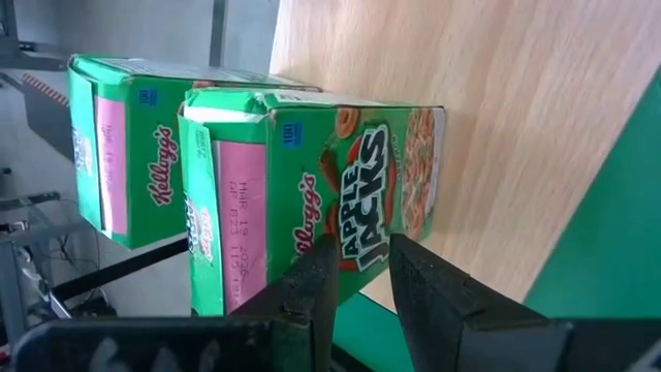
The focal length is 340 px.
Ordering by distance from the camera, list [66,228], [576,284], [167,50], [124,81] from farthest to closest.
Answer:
[66,228] > [167,50] > [576,284] > [124,81]

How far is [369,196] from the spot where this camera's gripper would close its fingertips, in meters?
0.022

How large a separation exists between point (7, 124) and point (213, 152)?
3967 mm

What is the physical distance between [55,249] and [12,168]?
97.6 centimetres

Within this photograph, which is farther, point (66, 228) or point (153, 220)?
point (66, 228)

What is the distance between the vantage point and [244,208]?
89 millimetres

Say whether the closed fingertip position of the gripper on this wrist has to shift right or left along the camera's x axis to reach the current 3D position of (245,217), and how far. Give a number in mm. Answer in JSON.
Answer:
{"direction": "left", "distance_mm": 34}

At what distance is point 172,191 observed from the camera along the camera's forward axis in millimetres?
144

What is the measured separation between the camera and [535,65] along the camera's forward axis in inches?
5.88

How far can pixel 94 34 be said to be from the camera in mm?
1913

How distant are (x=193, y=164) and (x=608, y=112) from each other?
0.540 feet

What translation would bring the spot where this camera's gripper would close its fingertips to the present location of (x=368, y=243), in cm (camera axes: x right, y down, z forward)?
(0.3, 0.2, 2.0)

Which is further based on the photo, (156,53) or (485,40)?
(156,53)

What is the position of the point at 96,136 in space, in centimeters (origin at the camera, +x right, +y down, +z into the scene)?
(-8.7, -1.9, 12.2)

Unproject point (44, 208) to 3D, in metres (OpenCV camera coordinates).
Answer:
(-2.456, 0.161, 2.815)

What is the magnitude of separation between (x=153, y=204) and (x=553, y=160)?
0.178 meters

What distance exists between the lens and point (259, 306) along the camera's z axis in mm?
61

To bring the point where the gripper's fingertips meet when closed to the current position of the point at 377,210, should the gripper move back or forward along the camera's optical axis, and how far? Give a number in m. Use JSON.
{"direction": "forward", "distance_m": 0.022}

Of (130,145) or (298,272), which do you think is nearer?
(298,272)

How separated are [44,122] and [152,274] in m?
1.477

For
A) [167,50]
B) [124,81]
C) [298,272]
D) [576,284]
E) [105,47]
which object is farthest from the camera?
[105,47]

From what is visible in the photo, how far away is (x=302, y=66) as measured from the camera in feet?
0.701

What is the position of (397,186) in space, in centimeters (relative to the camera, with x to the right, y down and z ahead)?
(2.7, -0.1, 14.1)

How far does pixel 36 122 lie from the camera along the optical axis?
99.98 inches

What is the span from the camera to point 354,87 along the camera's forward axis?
0.648ft

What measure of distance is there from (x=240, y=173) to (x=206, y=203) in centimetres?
1.6

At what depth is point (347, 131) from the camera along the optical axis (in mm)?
106
